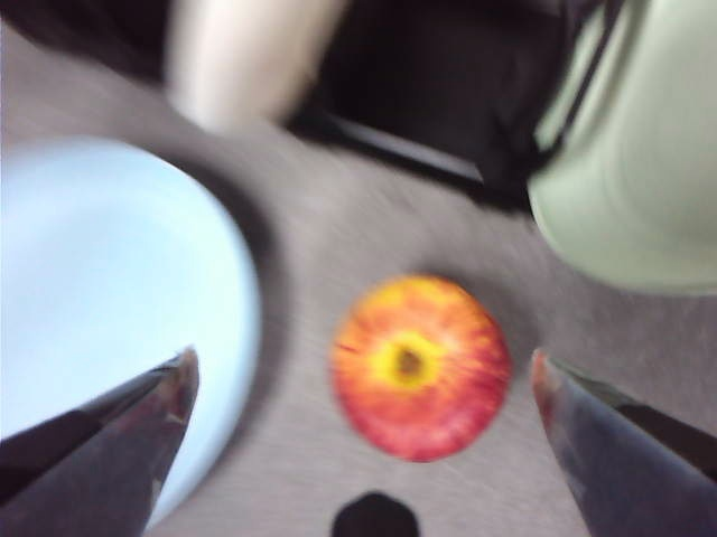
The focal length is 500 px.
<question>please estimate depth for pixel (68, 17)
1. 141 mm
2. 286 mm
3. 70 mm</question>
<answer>2</answer>
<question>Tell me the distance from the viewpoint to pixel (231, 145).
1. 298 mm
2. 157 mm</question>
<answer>1</answer>
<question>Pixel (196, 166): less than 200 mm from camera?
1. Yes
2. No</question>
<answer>2</answer>
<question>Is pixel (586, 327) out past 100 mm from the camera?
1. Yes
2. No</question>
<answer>1</answer>
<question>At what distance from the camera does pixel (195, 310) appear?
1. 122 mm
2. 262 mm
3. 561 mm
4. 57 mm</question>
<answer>2</answer>
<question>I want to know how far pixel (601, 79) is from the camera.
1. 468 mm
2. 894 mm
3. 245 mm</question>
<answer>3</answer>
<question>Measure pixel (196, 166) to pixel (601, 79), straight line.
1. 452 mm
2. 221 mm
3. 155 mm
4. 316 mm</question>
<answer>2</answer>
